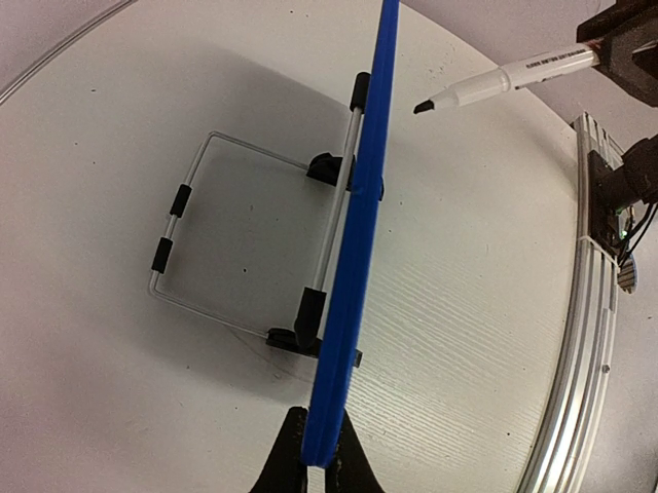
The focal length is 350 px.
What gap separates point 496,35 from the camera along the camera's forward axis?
0.49 m

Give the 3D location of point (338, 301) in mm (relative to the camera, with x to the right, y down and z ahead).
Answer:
(4, 12, 69)

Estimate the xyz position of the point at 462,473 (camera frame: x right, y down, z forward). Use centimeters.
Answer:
(13.2, 21.8, 25.7)

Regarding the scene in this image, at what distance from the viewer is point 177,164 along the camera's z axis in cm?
29.9

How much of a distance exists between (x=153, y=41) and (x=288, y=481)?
0.46 meters

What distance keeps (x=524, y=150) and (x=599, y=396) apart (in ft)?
1.17

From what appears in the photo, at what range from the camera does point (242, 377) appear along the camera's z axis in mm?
250

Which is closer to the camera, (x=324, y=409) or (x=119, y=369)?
(x=324, y=409)

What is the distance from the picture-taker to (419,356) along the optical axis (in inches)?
11.42

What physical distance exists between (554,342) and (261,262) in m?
0.34

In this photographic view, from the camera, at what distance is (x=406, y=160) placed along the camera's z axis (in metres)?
0.37

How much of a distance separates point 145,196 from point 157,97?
0.12m

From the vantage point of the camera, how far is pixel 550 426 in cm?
28.8

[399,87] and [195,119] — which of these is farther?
[399,87]

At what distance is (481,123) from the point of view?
43.1 cm

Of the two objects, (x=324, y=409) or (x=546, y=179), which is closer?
(x=324, y=409)

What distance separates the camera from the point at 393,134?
1.235 ft

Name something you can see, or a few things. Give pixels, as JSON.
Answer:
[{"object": "wire stand", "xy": [195, 241]}]
